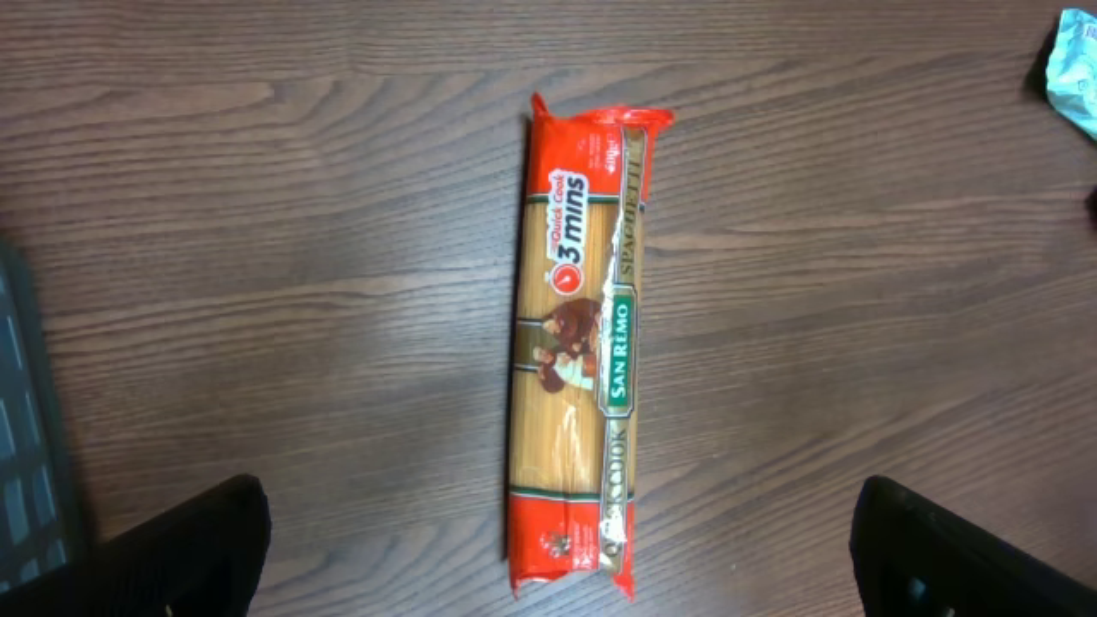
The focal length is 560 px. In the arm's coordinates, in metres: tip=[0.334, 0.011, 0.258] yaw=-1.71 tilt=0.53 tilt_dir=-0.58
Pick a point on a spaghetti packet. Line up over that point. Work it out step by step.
Spaghetti packet: pixel (573, 405)
Going straight down, the gripper lands at: (445, 371)
Offset right in the picture: about 0.073 m
Offset up in the picture: about -0.018 m
Picture right, in the arm's axes = (cos(yaw), sin(yaw)) = (cos(-1.71), sin(-1.71)) = (-0.139, -0.990)
Picture up, in the arm's axes = (-sin(yaw), cos(yaw)) = (0.990, -0.139)
Move = offset right * picture right + offset up * picture up = 0.073 * (-0.139, -0.990) + (-0.018) * (0.990, -0.139) = (-0.028, -0.070) m
Target = tip + move = (0.334, 0.011) + (-0.028, -0.070) = (0.306, -0.059) m
Length of the move = sqrt((-0.028)^2 + (-0.070)^2) = 0.075 m
Already lined up (within 0.02 m)? 0.075 >= 0.02, so no
